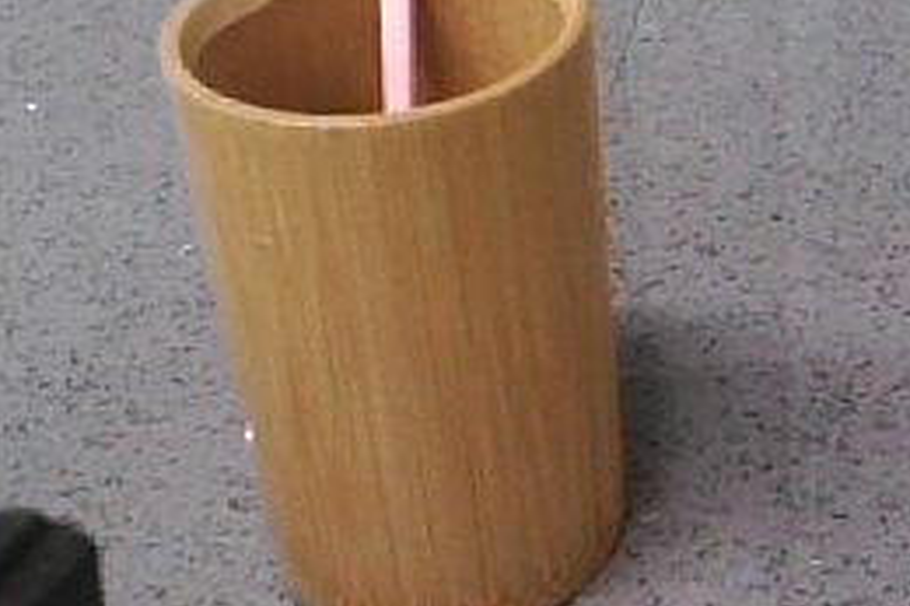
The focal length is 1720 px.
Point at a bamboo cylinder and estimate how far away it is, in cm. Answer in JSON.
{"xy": [407, 260], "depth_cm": 30.7}
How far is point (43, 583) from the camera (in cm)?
10.5
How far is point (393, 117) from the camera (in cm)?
29.4
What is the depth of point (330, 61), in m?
0.364
